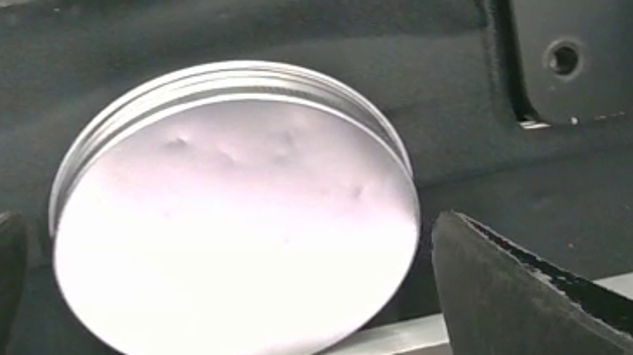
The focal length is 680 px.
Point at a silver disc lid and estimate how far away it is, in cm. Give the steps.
Location: (236, 208)
Edges: (54, 242), (415, 190)
Apparent size = √((415 - 54)² + (242 - 190)²) = 365 px
True size ≈ 8.0 cm
Distance = focal length · true size / apparent size = 680 · 8.0 / 365 = 14.9 cm
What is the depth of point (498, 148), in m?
0.16
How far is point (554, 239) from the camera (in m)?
0.17
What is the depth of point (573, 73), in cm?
15.6
